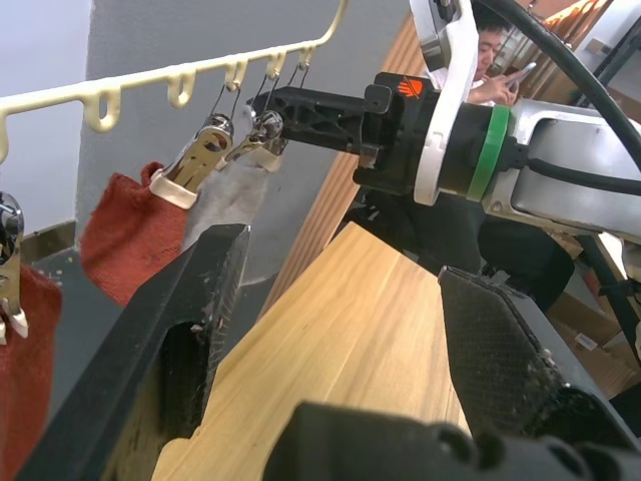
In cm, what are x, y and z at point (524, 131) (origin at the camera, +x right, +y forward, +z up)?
(8.9, 17.0, 4.8)

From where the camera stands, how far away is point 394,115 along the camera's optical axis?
0.585 ft

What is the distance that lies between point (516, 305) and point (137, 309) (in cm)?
6.9

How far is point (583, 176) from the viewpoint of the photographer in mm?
162

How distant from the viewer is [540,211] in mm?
178

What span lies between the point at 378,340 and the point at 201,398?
1.335 ft

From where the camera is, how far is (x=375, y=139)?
0.180m

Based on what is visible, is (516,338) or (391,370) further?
(391,370)

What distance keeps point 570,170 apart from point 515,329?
0.125 metres

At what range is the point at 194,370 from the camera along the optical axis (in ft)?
0.211

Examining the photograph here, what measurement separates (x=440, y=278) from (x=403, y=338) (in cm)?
38.7

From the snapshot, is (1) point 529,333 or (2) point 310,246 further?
(2) point 310,246

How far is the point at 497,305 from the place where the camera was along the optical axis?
0.257ft

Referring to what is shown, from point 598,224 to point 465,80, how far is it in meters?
0.087

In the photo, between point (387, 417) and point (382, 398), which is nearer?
point (387, 417)

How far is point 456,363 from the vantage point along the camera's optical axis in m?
0.092

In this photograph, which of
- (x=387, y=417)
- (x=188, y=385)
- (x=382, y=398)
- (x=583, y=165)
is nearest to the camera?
(x=387, y=417)

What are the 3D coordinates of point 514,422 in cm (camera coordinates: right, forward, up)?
(3.4, 6.9, -3.2)

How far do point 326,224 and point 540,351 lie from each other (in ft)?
1.765

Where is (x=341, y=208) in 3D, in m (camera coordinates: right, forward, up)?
(0.032, 0.549, 0.046)

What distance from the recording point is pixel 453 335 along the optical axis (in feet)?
0.312

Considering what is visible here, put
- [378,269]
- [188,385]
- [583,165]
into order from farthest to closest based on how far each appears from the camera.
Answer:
[378,269] > [583,165] > [188,385]

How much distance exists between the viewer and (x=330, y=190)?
562 millimetres
